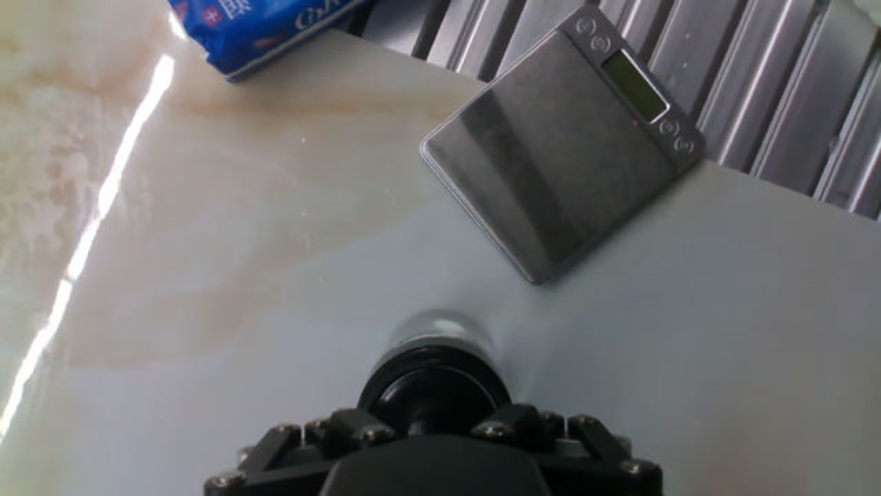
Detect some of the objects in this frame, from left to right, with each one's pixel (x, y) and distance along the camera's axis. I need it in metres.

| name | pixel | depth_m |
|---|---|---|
| silver digital scale | [565, 146] | 0.343 |
| metal slatted rack | [786, 94] | 0.358 |

